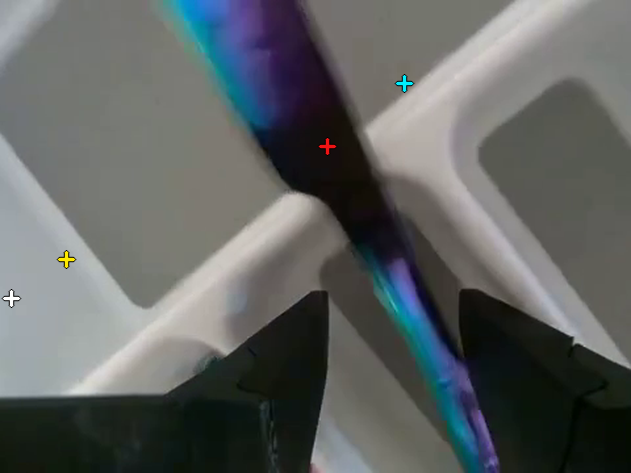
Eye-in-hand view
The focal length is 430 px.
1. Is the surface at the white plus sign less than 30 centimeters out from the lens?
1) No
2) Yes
2
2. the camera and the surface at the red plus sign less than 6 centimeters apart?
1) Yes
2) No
2
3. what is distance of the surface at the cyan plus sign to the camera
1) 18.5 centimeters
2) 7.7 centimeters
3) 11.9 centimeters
3
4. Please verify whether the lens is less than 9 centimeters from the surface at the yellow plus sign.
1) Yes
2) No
2
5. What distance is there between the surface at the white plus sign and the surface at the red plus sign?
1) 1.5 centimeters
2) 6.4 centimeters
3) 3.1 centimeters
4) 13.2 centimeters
4
